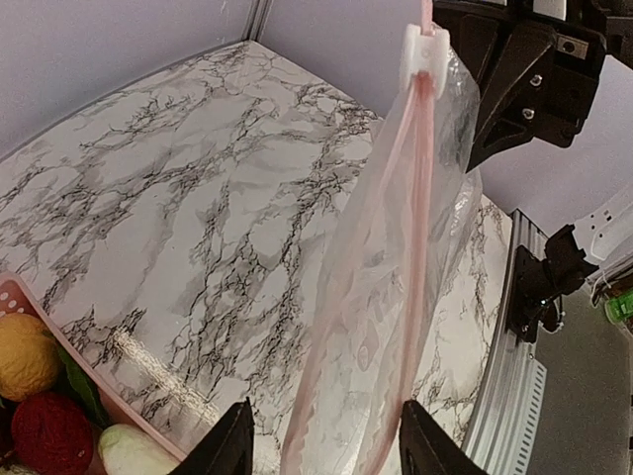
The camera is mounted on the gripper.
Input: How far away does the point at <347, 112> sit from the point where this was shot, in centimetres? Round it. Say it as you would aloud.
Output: sixty centimetres
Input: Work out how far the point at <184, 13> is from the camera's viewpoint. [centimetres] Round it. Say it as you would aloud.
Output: forty-seven centimetres
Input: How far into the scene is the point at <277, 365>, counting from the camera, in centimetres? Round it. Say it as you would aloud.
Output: thirty-two centimetres
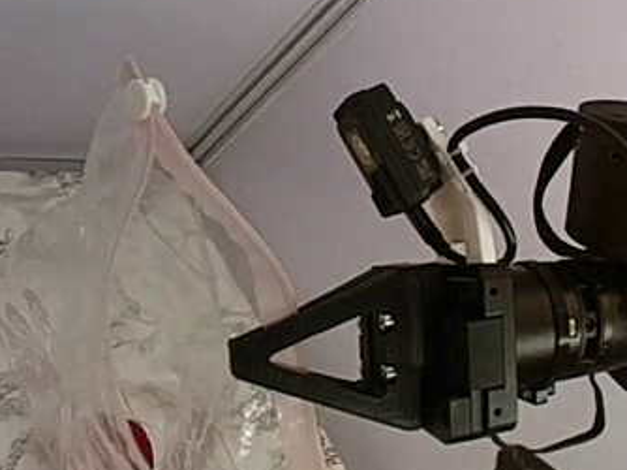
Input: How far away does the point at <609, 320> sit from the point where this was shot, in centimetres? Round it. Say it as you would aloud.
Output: twenty-six centimetres
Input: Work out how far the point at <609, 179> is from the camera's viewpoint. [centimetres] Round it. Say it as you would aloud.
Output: twenty-five centimetres
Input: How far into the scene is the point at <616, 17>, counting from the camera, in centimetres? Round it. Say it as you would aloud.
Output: fifty-nine centimetres
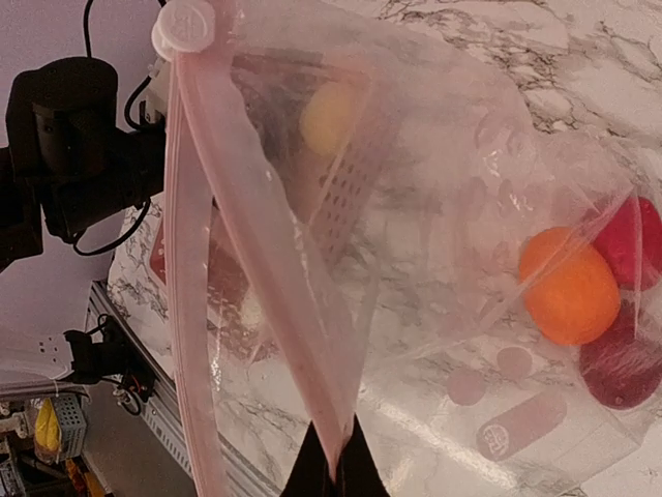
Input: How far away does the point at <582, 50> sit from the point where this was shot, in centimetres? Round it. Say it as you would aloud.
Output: twenty-four centimetres
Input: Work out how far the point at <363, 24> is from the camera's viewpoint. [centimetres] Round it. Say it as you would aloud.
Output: thirty-six centimetres
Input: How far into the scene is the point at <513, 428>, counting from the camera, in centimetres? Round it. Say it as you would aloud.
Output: twenty-six centimetres
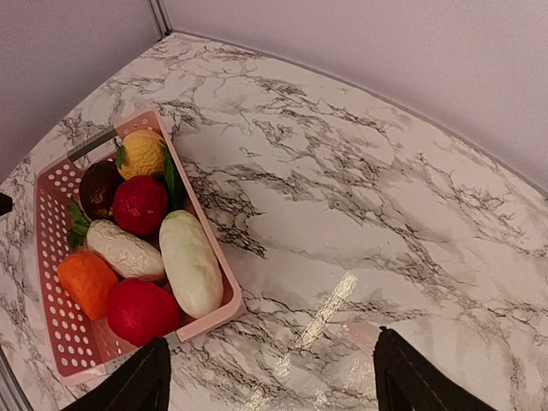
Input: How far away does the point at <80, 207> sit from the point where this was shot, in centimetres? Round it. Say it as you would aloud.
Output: thirty-eight centimetres
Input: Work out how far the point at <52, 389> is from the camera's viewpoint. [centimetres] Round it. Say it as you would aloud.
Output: twenty-six centimetres
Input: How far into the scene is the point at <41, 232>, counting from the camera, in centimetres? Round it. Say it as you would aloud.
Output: twenty-nine centimetres
